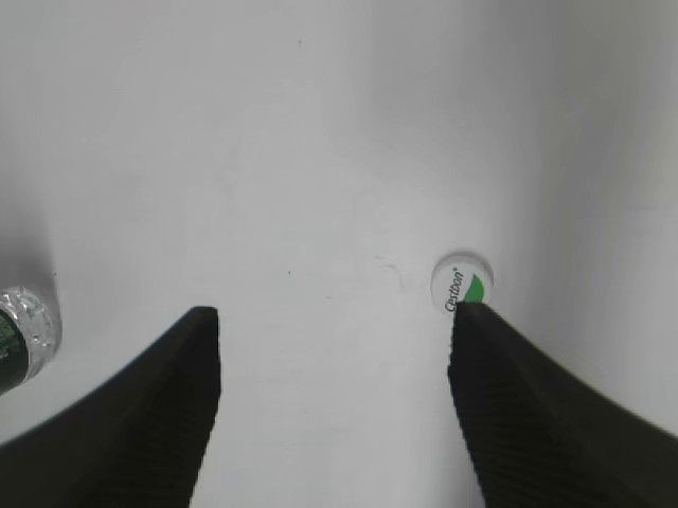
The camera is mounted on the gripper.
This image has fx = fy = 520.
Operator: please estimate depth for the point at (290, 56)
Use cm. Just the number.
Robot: 27.0
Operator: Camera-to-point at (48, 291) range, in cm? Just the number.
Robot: 34.1
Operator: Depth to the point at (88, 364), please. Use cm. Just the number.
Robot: 34.6
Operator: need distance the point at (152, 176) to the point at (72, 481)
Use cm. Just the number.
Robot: 26.5
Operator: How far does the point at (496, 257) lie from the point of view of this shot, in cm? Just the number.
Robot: 26.8
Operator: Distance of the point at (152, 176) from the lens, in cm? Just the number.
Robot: 30.5
